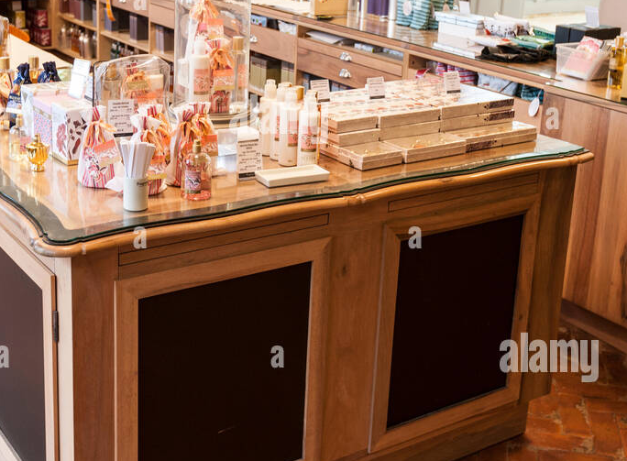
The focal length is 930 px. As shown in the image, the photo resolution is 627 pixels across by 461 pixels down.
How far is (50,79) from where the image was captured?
357 cm

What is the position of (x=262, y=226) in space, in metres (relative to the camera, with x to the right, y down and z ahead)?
(-0.15, -0.01, 2.68)

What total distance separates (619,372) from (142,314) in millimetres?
2583

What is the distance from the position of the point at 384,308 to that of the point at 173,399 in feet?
2.48

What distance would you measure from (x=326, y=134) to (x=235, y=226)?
0.62 meters

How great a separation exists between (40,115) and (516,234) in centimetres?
171

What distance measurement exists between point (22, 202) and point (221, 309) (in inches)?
25.1

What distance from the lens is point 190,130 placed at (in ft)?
8.88

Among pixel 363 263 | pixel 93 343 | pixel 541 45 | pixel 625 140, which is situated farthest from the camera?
pixel 541 45

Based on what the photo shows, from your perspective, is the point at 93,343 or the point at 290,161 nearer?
the point at 93,343

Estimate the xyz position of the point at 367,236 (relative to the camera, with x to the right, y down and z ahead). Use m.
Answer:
(0.17, 0.02, 2.93)

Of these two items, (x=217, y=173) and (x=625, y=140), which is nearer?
(x=217, y=173)

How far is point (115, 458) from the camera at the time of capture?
8.58ft

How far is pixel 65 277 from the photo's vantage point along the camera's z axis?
7.95 ft

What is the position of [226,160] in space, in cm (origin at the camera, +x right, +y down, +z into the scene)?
(-27, -22, 287)

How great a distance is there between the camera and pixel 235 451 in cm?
287

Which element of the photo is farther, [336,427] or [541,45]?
[541,45]

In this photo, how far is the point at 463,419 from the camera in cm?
346

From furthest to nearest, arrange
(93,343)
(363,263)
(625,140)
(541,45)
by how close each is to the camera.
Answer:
(541,45) → (625,140) → (363,263) → (93,343)

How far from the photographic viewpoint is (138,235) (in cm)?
244

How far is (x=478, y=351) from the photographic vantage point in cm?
343

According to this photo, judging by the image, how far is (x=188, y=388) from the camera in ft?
8.91

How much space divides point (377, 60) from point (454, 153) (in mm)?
2475
